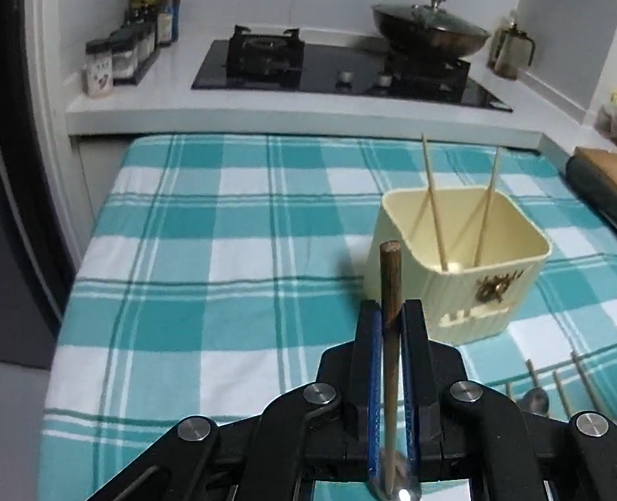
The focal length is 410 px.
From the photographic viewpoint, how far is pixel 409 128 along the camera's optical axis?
75.6 centimetres

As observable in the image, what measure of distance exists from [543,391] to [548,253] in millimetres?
143

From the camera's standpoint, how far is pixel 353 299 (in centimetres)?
46.2

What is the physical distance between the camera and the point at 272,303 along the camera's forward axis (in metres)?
0.448

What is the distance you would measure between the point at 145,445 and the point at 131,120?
1.875ft

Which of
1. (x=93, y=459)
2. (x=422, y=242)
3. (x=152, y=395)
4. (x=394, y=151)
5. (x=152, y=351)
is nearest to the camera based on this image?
(x=93, y=459)

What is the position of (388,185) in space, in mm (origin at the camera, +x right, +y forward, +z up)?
(129, 649, 105)

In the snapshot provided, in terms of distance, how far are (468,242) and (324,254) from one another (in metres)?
0.180

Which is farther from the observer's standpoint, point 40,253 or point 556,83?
point 556,83

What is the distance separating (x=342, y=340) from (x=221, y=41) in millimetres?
955

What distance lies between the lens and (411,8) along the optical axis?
2.918 feet

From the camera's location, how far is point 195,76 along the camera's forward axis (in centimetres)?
80.7

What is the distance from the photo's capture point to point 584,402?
13.84 inches

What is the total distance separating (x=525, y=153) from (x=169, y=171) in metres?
0.750

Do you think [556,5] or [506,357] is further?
[556,5]

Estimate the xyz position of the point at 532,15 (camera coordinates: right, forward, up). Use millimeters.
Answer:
(714, 1026, 776)

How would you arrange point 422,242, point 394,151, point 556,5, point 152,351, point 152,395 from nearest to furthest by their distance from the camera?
point 152,395, point 152,351, point 422,242, point 394,151, point 556,5

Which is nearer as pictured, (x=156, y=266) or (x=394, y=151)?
(x=156, y=266)

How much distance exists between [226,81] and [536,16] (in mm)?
1018

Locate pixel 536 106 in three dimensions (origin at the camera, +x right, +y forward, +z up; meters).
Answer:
(0.619, 0.941, 0.393)

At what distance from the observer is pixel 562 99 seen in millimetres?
950

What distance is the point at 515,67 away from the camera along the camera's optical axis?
1.117 metres

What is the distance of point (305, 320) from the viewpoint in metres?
0.433
